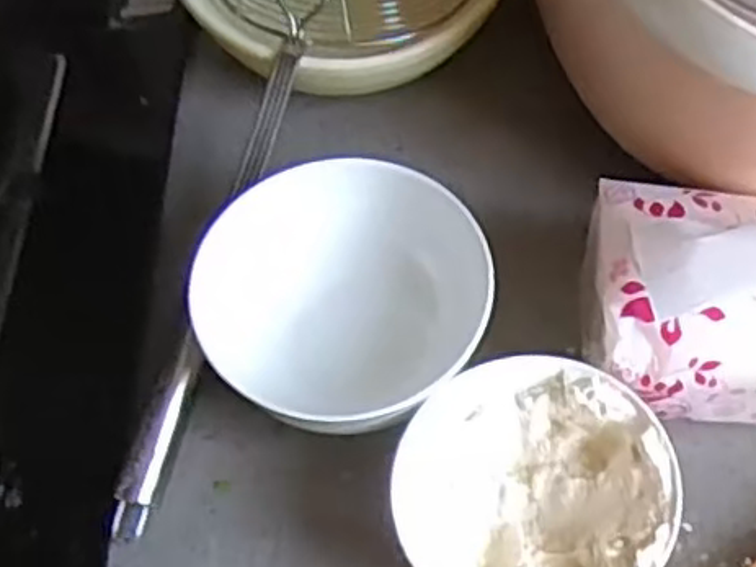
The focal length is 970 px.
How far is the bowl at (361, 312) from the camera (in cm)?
45.3
